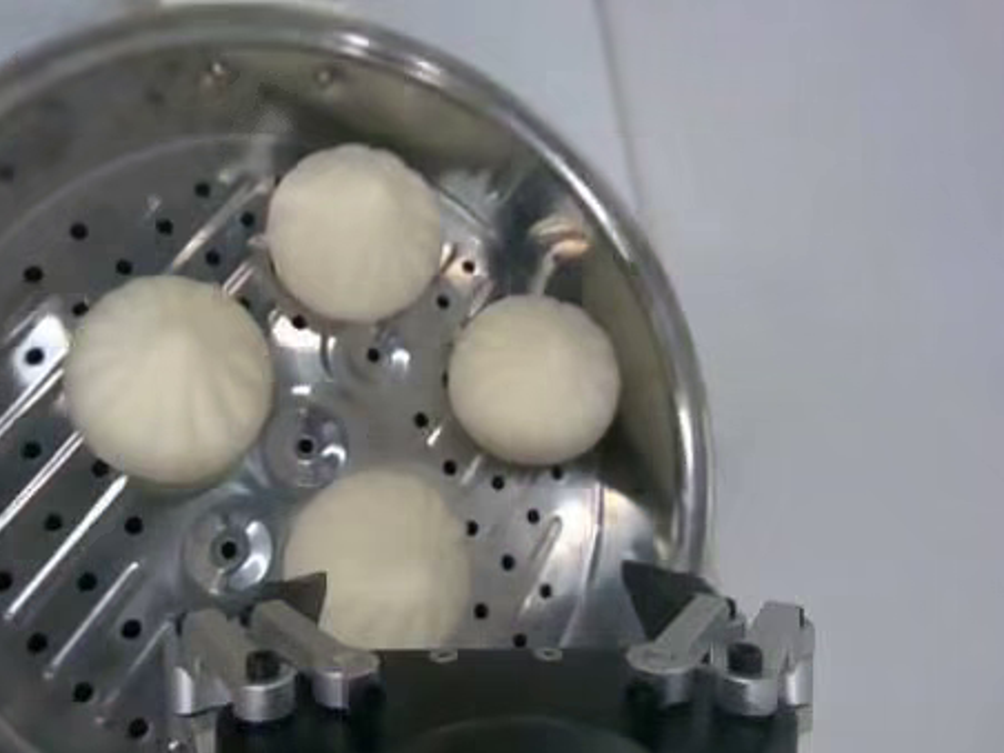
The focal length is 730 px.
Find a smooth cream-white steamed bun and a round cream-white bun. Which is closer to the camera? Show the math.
Smooth cream-white steamed bun: at (169, 360), depth: about 24.3 cm
Round cream-white bun: at (536, 383), depth: about 30.8 cm
Comparison: 24.3 < 30.8
Closer: smooth cream-white steamed bun
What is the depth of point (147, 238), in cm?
30.2
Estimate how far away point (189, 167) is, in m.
0.32
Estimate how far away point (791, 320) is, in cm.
48.9
